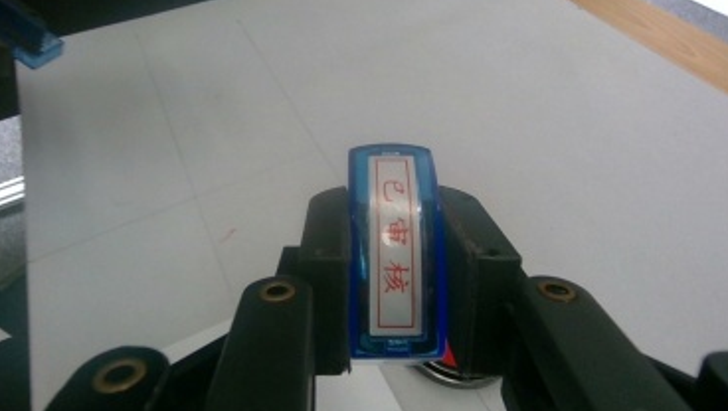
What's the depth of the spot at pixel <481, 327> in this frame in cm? Roughly 7.8 centimeters.
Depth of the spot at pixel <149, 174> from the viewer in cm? Roughly 29.9 centimeters from the viewpoint.
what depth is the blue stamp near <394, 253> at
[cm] 9.1 centimeters from the camera.
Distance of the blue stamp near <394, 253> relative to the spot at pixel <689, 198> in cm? Just about 27.9 centimeters.
